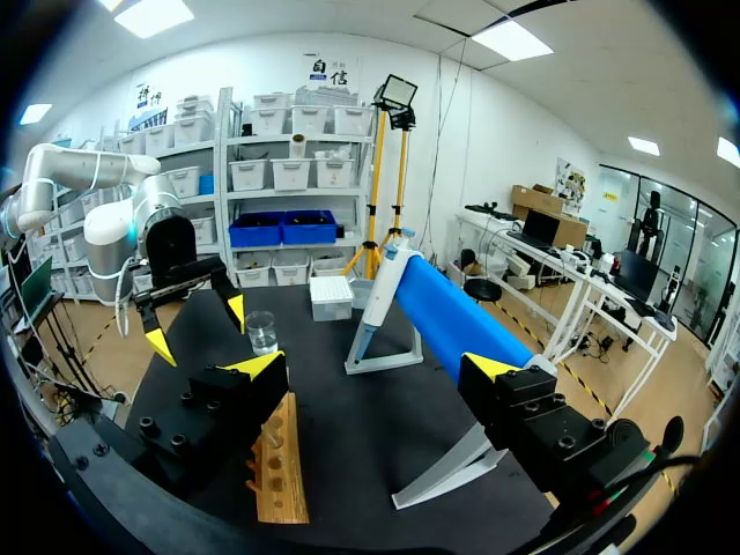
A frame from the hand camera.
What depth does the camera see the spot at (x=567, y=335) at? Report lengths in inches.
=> 50.6in
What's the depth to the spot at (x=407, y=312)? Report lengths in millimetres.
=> 306mm
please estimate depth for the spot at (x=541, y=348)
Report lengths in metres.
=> 1.603m
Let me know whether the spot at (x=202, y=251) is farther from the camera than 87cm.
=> Yep
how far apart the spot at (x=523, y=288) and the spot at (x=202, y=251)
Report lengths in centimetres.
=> 335.4cm
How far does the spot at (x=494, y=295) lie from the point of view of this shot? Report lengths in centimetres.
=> 167.5cm
